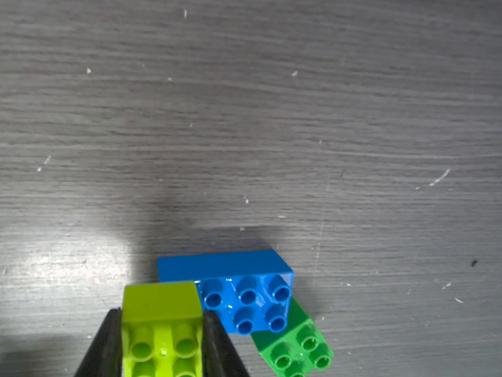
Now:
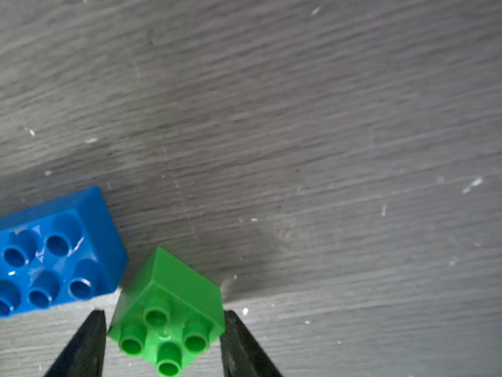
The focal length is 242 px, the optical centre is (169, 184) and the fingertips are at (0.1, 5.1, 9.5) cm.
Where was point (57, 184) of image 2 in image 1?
[244, 238]
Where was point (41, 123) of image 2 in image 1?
[256, 197]
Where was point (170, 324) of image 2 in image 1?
[313, 348]
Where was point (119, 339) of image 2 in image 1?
[276, 356]
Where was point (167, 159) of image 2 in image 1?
[319, 239]
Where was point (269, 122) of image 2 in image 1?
[378, 233]
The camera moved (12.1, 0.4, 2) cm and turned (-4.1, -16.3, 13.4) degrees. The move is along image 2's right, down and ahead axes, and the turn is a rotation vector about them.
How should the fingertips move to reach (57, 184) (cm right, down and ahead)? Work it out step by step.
Match in image 1: (244, 238)
Lens distortion: small
Corrected for the turn = (244, 238) rotated by (4.1, 16.3, -13.4) degrees = (338, 197)
Shift in x = 338 - 57 = 281 px
Pixels from centre = 338 - 169 = 169 px
Depth = (focal length * move right - pixels from centre * move ahead) / shift = (242 * 12.1 - 169 * 2) / 281 = (2928.2 - 338) / 281 = 2590.2 / 281 = 9.2 cm
Right of the camera = (x - centre x) * depth / focal length = (57 - 169) * 9.2 / 242 = -4.3 cm
Down from the camera = (y - centre y) * depth / focal length = (184 - 184) * 9.2 / 242 = 0.0 cm
From the fingertips = (right, down, depth) - fingertips = (-4.3, 0.0, 9.2) - (0.1, 5.1, 9.5) = (-4.4, -5.1, -0.3) cm
Is that point where the fingertips would close? no
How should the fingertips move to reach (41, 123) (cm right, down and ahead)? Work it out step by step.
Match in image 1: (256, 197)
Lens distortion: small
Corrected for the turn = (256, 197) rotated by (4.1, 16.3, -13.4) degrees = (344, 148)
Shift in x = 344 - 41 = 303 px
Pixels from centre = 344 - 169 = 175 px
Depth = (focal length * move right - pixels from centre * move ahead) / shift = (242 * 12.1 - 175 * 2) / 303 = (2928.2 - 350) / 303 = 2578.2 / 303 = 8.5 cm
Right of the camera = (x - centre x) * depth / focal length = (41 - 169) * 8.5 / 242 = -4.5 cm
Down from the camera = (y - centre y) * depth / focal length = (123 - 184) * 8.5 / 242 = -2.1 cm
From the fingertips = (right, down, depth) - fingertips = (-4.5, -2.1, 8.5) - (0.1, 5.1, 9.5) = (-4.6, -7.2, -1.0) cm
Is that point where the fingertips would close? no
